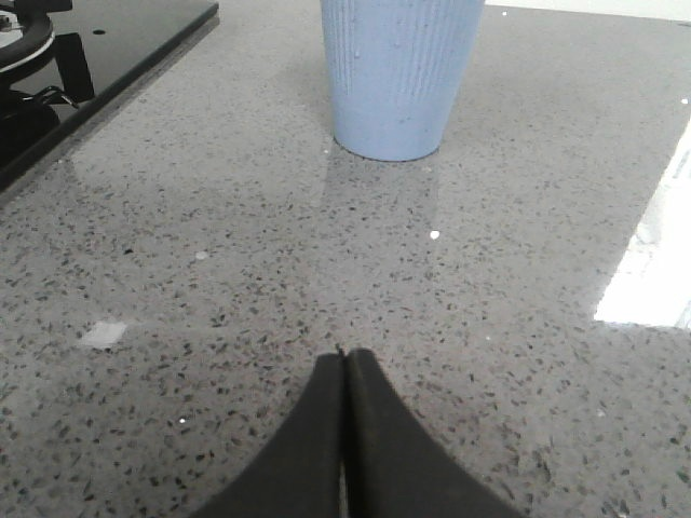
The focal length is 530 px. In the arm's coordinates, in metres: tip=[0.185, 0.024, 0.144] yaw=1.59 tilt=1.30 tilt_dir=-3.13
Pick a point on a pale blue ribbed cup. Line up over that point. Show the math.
Pale blue ribbed cup: at (398, 70)
Spot straight below the gripper: (350, 461)
Gap right in the picture ≈ 0.023 m
Gap up in the picture ≈ 0.148 m
Picture right, in the arm's axes = (cos(yaw), sin(yaw)) = (cos(1.59), sin(1.59)) = (-0.019, 1.000)
Picture up, in the arm's axes = (-sin(yaw), cos(yaw)) = (-1.000, -0.019)
Move = gap right × picture right + gap up × picture up = 0.023 × (-0.019, 1.000) + 0.148 × (-1.000, -0.019) = (-0.148, 0.020) m
New position = tip + move = (0.185, 0.024) + (-0.148, 0.020) = (0.037, 0.044) m
Distance to move = √((-0.148)² + 0.020²) = 0.149 m
Lined up already (within 0.02 m)? 0.149 ≥ 0.02, so no
